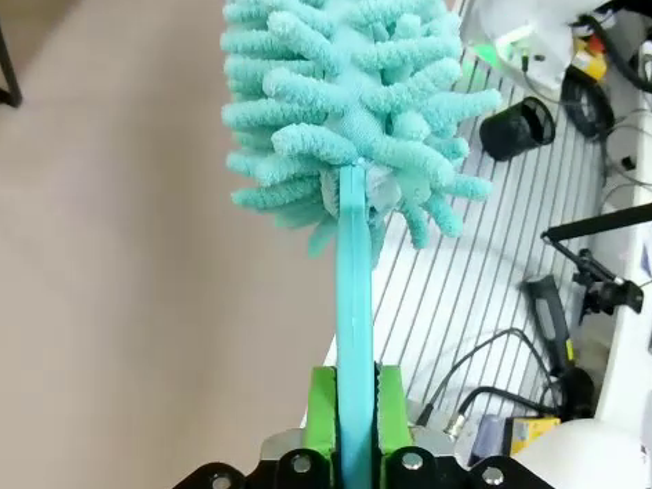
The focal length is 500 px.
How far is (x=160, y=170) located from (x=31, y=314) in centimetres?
17.7

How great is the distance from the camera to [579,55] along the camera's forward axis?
2.849ft

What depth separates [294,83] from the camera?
0.114m

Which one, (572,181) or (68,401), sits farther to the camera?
(572,181)

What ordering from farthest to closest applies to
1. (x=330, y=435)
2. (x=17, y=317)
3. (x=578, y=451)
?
(x=17, y=317) → (x=578, y=451) → (x=330, y=435)

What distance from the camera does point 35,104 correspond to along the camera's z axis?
1.322ft

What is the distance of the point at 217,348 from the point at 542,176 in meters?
0.678

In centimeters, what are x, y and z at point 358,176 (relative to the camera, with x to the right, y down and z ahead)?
(0.8, -1.7, 12.3)

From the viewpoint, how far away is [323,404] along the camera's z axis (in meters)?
0.125

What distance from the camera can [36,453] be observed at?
362 mm

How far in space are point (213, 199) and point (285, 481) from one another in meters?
0.392

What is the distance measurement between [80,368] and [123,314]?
6.2 centimetres

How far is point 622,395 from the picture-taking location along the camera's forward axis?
71.9 cm

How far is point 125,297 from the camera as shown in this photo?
16.43 inches

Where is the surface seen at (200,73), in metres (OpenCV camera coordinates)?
(-0.124, -0.172, 0.474)

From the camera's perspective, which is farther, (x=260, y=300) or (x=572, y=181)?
(x=572, y=181)

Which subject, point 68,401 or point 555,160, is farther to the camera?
point 555,160

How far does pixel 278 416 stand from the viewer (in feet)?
1.506

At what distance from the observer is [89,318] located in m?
0.402

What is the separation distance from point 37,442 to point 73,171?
0.246 m

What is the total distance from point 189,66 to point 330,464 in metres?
0.451

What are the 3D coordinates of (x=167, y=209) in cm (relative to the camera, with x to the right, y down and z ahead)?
(-14.5, -3.3, 44.4)

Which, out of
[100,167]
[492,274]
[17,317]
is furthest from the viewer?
[492,274]
